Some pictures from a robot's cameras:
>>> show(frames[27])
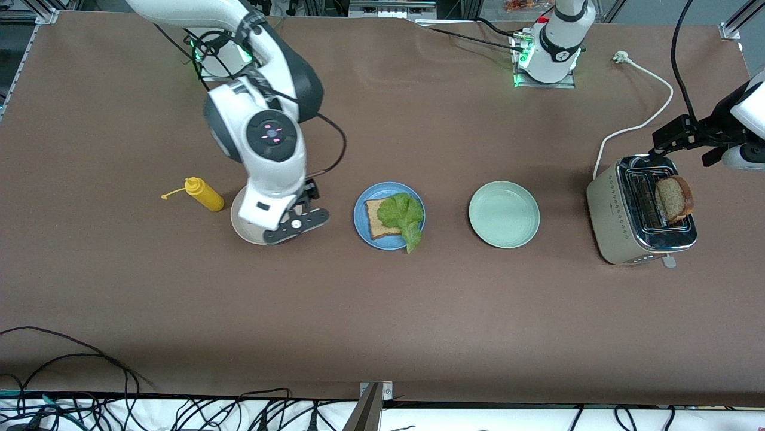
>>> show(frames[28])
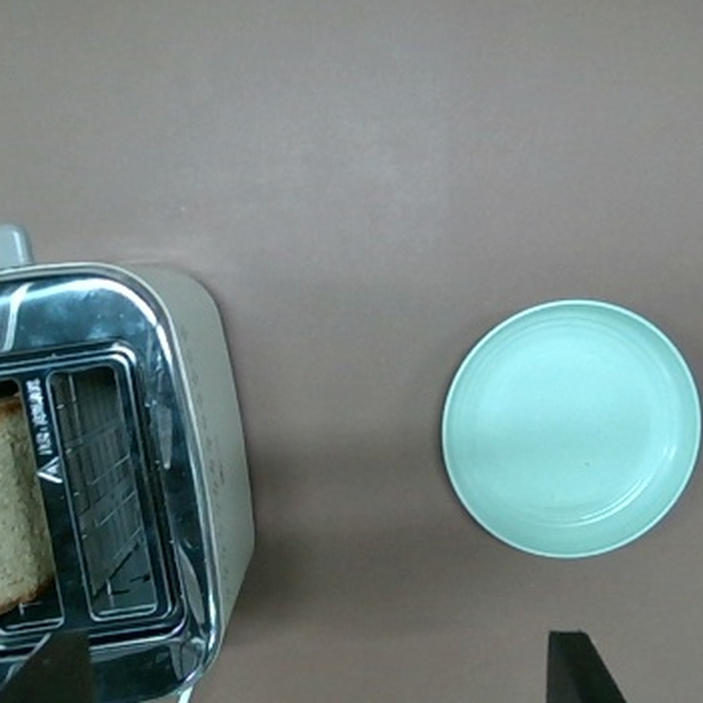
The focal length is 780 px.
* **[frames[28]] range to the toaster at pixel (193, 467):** 42.0 centimeters
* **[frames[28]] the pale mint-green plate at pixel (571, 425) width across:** 20.0 centimeters
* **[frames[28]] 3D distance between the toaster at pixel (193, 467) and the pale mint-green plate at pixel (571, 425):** 31.2 centimeters
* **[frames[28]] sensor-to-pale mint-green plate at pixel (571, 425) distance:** 60.3 centimeters
